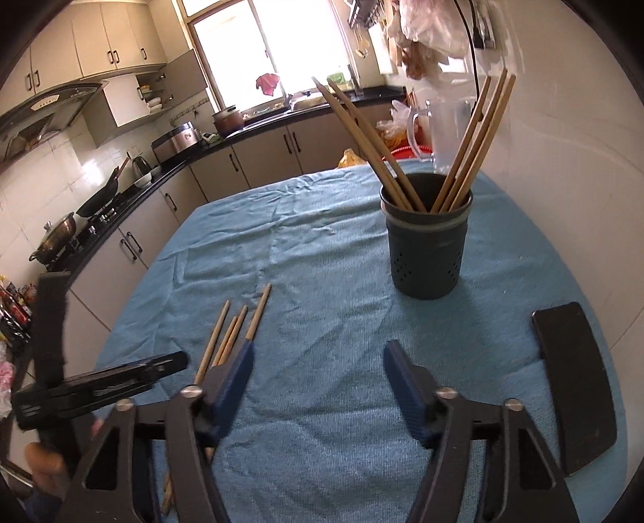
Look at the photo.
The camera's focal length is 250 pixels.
From this vantage point, how far off is the dark grey perforated holder at (x=429, y=249) in centimeters?
=> About 18.3 cm
Find the distance between point (x=167, y=230) and the camera. [centimeters]
=> About 119.9 cm
Compared with point (x=479, y=369), is the loose chopsticks at (x=226, y=342) closer to the camera?
=> No
Find the distance between the loose chopsticks at (x=226, y=342) and the dark grey perforated holder at (x=429, y=249). [centimeters]
=> About 22.1 cm
Which sits further from the lens, point (x=170, y=194) or point (x=232, y=266)?
=> Point (x=170, y=194)
What depth does the camera see point (x=184, y=397) at in centimeters?
=> About 7.1 cm
please estimate depth for point (x=179, y=147)
[centimeters]
=> About 127.5 cm
Please tell me the depth of point (x=431, y=101) as seen from the camera. [centimeters]
=> About 30.9 cm
